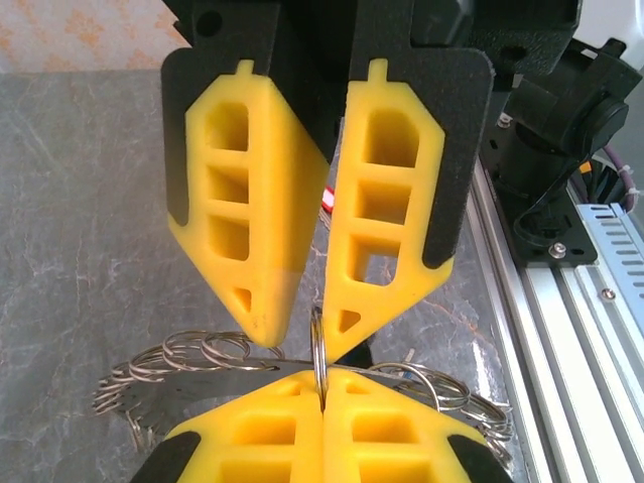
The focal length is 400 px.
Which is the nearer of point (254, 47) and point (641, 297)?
point (254, 47)

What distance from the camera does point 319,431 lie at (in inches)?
2.56

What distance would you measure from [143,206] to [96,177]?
0.266 feet

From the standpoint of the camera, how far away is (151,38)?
1.991 feet

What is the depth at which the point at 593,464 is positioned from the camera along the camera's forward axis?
0.258 m

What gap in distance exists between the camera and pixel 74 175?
1.458 ft

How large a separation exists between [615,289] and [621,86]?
0.162 metres

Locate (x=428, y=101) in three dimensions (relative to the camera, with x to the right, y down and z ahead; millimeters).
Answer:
(19, -25, 72)

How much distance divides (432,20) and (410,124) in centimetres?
1.8

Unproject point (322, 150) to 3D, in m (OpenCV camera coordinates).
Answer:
(0.000, -0.028, 0.121)

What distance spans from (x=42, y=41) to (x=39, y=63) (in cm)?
4.2

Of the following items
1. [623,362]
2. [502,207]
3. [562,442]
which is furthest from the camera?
[502,207]

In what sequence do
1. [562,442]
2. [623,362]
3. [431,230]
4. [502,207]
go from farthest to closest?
[502,207] > [623,362] > [562,442] > [431,230]

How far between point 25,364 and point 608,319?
0.467 metres

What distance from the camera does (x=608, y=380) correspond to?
289 millimetres

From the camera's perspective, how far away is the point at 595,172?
1.338 ft

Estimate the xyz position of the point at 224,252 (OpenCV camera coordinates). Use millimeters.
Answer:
(-23, 3, 93)

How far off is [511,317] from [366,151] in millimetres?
297

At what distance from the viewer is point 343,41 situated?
98 millimetres

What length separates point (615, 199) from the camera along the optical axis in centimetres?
39.4

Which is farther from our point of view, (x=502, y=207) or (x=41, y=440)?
(x=502, y=207)

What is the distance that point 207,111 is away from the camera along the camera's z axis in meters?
0.085

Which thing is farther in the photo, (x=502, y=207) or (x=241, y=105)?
(x=502, y=207)
